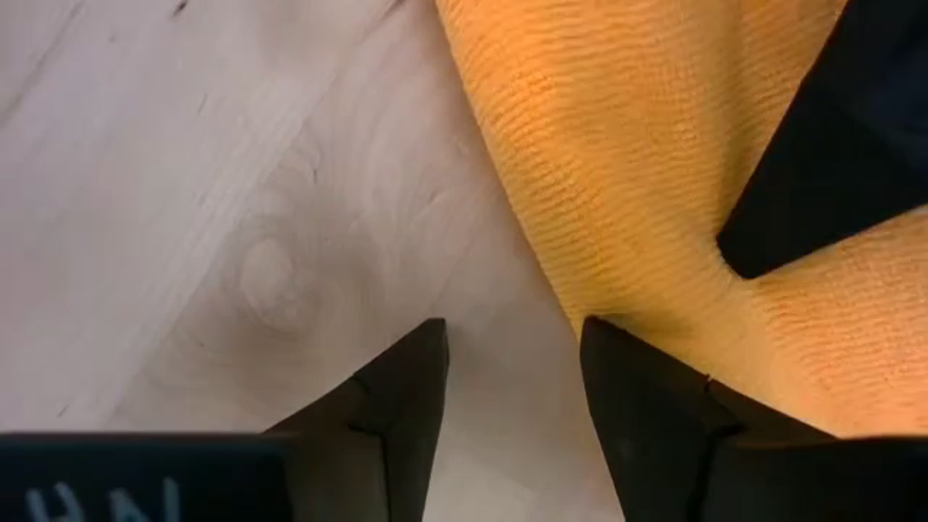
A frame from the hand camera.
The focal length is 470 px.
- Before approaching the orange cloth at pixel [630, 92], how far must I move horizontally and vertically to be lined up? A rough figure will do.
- 23 mm to the right, 56 mm up
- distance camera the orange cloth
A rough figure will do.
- 95 mm
